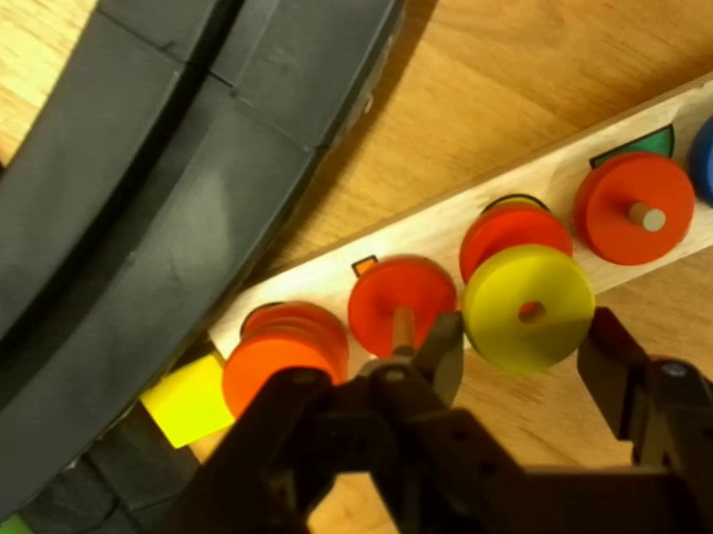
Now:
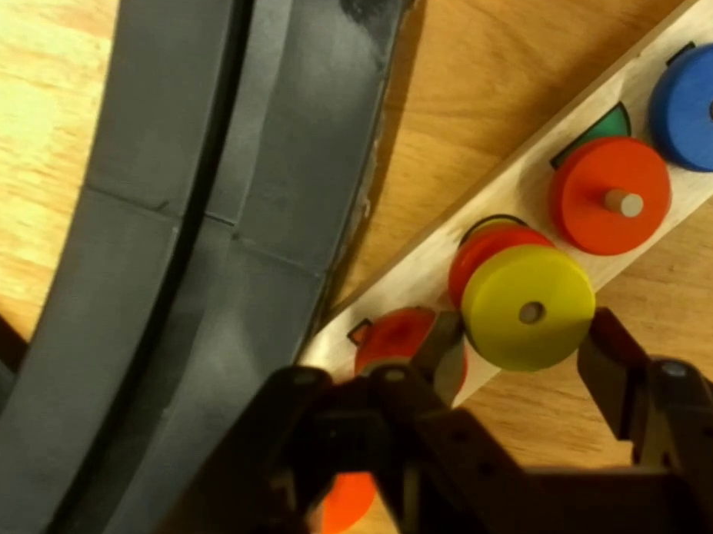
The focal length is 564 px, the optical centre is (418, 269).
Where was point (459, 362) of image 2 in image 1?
on the gripper
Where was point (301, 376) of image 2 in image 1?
on the gripper
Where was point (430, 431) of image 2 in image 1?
on the gripper
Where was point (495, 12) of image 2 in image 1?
out of view
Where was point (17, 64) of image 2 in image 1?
out of view
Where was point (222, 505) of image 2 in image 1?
on the gripper
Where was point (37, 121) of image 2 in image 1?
out of view
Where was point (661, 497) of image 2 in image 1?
on the gripper
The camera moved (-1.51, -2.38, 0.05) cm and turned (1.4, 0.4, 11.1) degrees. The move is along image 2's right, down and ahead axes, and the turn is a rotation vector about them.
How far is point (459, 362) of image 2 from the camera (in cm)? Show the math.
Match in image 1: it moves with the camera, so can't triangulate
Depth ≈ 14.7 cm
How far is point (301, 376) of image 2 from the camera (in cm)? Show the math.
Match in image 1: it moves with the camera, so can't triangulate
Depth ≈ 12.1 cm
